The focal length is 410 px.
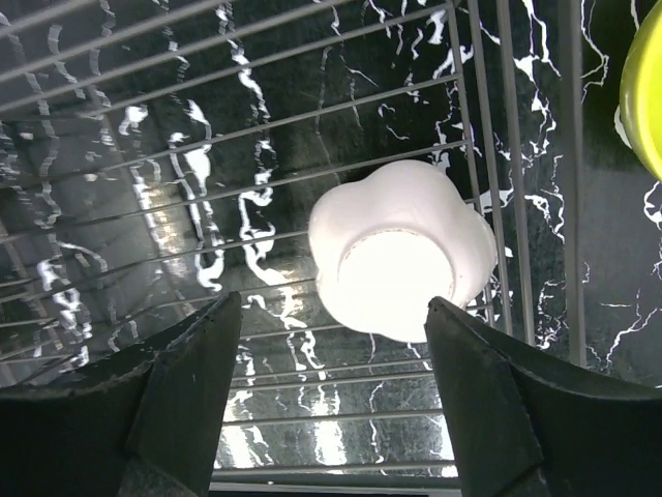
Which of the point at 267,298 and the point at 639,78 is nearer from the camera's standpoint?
the point at 639,78

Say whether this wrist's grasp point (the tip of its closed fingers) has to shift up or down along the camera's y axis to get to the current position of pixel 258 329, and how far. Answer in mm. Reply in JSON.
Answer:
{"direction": "down", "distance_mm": 35}

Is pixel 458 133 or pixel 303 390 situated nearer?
pixel 458 133

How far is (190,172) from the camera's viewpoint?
253 mm

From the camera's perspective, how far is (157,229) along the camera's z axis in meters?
0.272

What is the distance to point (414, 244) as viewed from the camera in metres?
0.180

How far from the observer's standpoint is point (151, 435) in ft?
0.262

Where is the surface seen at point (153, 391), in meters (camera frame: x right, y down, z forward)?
(-0.037, 0.028, 0.081)

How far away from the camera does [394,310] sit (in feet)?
0.625

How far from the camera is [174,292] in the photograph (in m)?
0.287

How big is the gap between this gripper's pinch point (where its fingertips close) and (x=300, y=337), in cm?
14.0

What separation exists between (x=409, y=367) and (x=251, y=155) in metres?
0.171

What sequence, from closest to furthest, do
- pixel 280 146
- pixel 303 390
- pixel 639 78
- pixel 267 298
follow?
pixel 639 78, pixel 280 146, pixel 267 298, pixel 303 390

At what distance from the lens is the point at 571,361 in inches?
9.90

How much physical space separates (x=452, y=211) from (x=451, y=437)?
10.2cm

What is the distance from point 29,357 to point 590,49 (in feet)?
1.471

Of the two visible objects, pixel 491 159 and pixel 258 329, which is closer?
pixel 491 159

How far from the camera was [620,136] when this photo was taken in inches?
8.01

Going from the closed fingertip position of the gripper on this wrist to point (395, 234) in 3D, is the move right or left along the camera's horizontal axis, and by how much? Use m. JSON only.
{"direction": "right", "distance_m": 0.028}

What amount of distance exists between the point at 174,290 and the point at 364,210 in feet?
0.555

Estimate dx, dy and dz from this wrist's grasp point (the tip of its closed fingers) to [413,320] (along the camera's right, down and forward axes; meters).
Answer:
(0.039, 0.012, 0.042)

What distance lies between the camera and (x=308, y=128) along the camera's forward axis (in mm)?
230

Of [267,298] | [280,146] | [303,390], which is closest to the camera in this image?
[280,146]

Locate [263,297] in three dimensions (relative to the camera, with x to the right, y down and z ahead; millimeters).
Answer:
(-49, 30, 275)

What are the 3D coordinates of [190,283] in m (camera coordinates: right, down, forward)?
(-0.101, 0.021, 0.282)

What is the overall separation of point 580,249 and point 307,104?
17.4cm

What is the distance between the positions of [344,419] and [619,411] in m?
0.274
